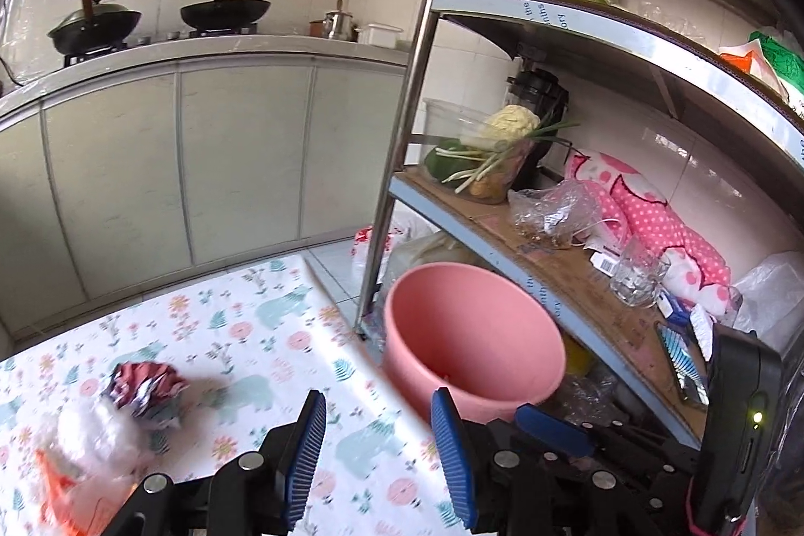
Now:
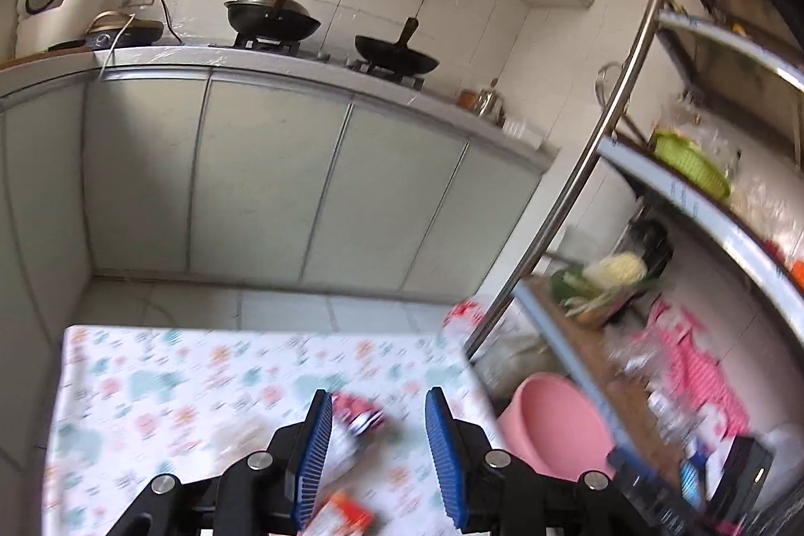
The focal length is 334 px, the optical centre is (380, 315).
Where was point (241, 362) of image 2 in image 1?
[63, 364]
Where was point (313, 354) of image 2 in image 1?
[124, 329]
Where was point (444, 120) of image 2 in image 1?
[280, 51]
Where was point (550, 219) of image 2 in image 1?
[404, 99]
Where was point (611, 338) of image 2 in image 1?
[517, 201]
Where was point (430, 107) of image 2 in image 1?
[260, 44]
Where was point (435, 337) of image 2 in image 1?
[271, 263]
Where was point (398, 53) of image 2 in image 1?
[221, 7]
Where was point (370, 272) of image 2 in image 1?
[260, 230]
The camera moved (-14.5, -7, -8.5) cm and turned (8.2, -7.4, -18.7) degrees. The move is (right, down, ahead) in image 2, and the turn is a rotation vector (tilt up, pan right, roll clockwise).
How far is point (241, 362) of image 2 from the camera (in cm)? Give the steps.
Match in image 1: (63, 364)
Lens distortion: too large to triangulate
Estimated depth: about 34.3 cm
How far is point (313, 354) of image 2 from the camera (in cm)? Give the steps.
Match in image 1: (124, 329)
Lens distortion: too large to triangulate
Estimated depth: about 38.8 cm
